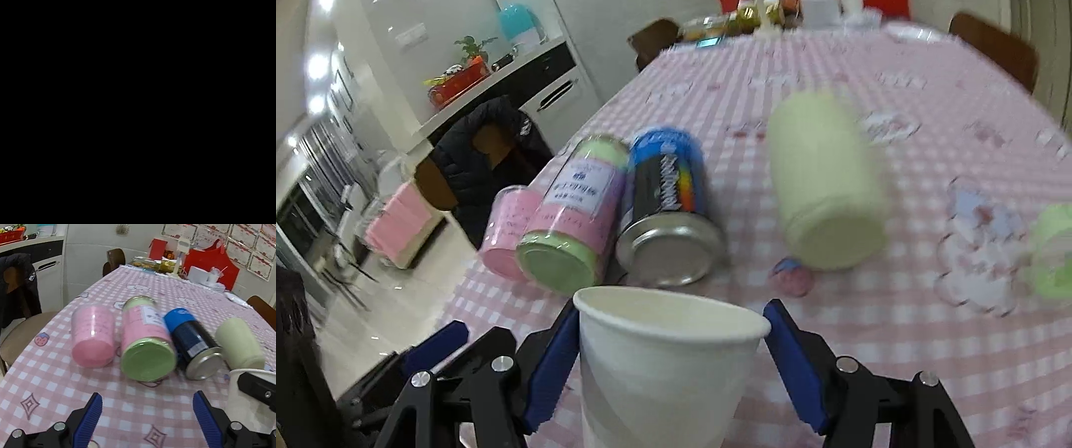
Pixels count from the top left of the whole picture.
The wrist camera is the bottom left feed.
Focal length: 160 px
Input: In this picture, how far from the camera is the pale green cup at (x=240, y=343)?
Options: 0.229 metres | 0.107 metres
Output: 0.229 metres
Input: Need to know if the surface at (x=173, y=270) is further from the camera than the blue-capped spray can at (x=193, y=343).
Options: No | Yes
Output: Yes
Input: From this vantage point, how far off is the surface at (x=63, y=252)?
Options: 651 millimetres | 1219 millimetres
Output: 1219 millimetres
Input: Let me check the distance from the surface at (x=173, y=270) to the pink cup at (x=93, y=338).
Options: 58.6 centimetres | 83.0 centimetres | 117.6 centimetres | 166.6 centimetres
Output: 83.0 centimetres
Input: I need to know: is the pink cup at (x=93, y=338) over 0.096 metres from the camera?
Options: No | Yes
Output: Yes
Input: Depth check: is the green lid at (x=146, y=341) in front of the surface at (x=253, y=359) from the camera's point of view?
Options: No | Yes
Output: Yes
